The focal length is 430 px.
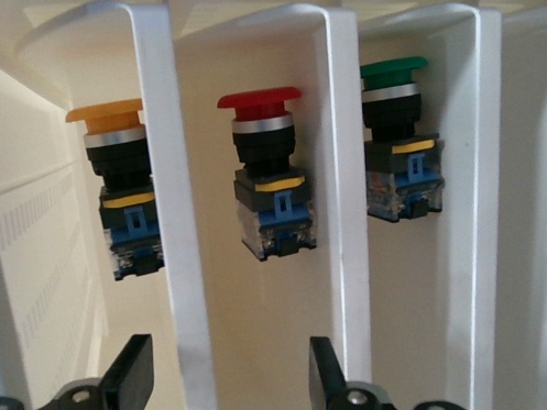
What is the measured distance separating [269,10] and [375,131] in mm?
85

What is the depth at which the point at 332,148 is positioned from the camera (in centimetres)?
16.1

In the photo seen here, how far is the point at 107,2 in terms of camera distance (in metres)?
0.131

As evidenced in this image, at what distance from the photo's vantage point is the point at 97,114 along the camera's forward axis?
0.175 metres

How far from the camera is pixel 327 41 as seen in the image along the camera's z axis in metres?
0.153

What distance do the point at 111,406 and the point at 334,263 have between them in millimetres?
99

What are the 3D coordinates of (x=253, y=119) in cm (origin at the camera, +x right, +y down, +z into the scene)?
(-0.9, -3.9, 19.2)

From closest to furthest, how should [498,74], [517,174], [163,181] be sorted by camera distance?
[163,181] → [498,74] → [517,174]

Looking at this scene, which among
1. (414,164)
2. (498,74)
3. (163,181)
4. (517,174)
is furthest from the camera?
(517,174)

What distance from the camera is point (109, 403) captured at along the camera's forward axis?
0.382 ft

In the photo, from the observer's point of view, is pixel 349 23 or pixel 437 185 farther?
pixel 437 185

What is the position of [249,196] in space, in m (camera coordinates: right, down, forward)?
(-0.011, -0.004, 0.195)

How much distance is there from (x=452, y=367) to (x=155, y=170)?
18.0cm

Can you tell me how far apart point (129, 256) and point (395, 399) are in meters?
0.197

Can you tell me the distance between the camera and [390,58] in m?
0.218

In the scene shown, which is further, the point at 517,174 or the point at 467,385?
the point at 517,174

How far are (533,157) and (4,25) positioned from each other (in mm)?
253

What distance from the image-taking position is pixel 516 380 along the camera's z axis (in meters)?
0.262

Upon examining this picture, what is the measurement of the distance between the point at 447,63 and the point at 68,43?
0.534 ft

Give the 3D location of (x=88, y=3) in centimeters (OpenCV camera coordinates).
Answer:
(-5.9, -6.4, 13.4)

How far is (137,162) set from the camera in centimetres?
18.2

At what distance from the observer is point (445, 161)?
0.208 m

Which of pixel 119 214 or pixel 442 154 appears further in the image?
pixel 442 154
